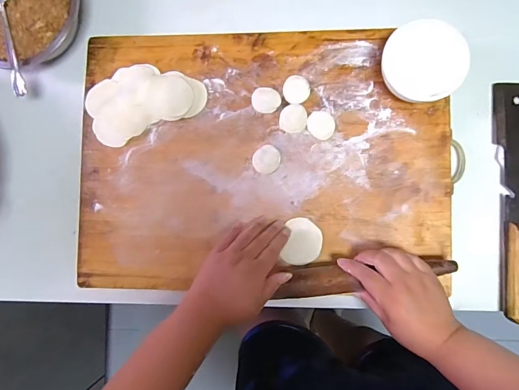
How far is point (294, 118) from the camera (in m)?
0.490
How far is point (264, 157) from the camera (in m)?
0.493
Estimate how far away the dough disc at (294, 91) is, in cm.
49.7
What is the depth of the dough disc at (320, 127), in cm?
49.3
